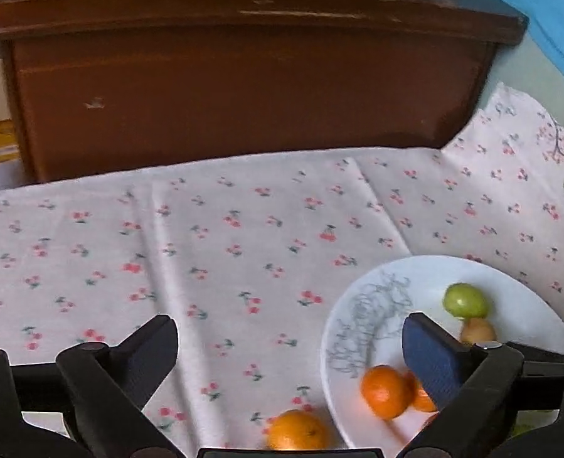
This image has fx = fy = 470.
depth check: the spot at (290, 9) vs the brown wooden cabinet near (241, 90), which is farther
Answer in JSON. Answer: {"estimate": "brown wooden cabinet near (241, 90)"}
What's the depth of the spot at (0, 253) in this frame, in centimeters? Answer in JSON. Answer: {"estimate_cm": 31.4}
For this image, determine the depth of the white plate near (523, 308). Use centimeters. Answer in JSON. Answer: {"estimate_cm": 33.3}
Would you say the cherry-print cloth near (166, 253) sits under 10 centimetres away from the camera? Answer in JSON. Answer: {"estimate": false}
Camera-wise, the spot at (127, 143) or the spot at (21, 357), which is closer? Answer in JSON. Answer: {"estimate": "spot at (21, 357)"}
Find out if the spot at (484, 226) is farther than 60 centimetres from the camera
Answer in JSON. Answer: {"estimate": false}
